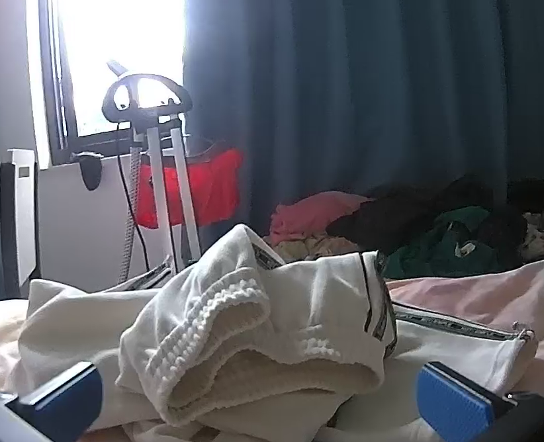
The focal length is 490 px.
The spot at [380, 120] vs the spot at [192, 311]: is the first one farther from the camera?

Yep

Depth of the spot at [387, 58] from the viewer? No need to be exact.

1.6 meters

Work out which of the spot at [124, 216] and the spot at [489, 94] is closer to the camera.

The spot at [489, 94]

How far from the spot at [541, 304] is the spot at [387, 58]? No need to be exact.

1.3 meters

